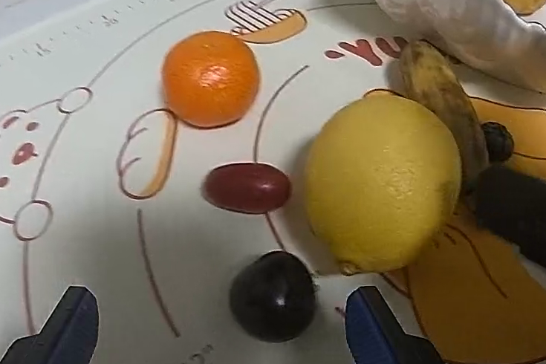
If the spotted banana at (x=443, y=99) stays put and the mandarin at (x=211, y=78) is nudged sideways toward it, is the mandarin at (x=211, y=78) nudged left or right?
Right.
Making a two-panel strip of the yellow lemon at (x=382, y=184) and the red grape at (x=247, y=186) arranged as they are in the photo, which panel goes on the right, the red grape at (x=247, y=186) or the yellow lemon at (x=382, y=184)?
The yellow lemon.
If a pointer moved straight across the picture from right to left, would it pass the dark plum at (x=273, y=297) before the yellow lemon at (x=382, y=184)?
No.
